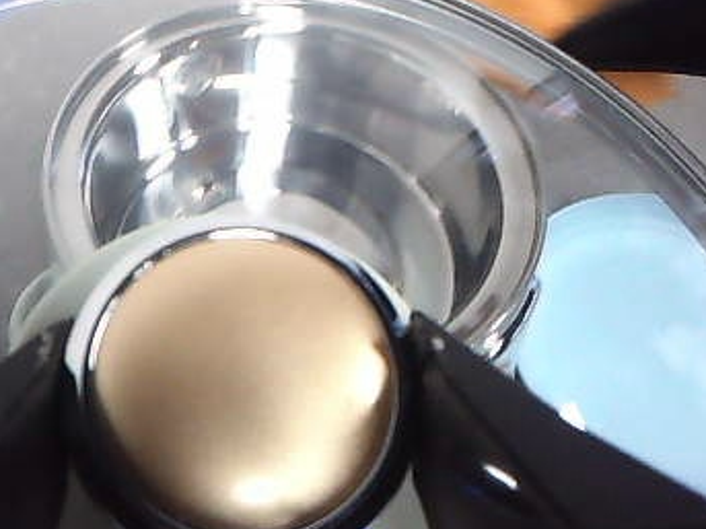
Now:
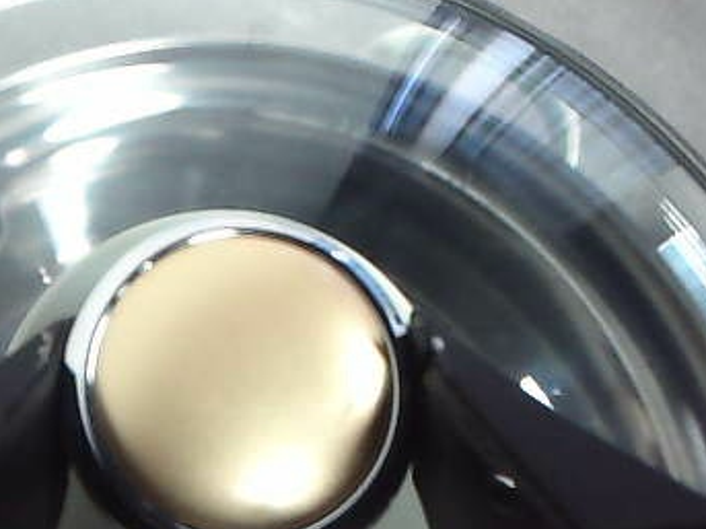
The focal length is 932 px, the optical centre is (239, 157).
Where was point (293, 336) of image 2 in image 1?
moved
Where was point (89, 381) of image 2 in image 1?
moved
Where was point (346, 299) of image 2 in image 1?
moved
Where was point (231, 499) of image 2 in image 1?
moved
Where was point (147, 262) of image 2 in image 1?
moved
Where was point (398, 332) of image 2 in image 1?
moved
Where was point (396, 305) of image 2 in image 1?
moved
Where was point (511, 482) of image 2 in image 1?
on the gripper
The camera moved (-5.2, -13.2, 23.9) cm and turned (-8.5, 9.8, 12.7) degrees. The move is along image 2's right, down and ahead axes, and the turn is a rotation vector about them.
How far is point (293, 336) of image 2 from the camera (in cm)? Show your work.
Match in image 1: it moved, so can't triangulate
Estimated depth ≈ 11.1 cm
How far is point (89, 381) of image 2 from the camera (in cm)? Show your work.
Match in image 1: it moved, so can't triangulate
Estimated depth ≈ 11.0 cm
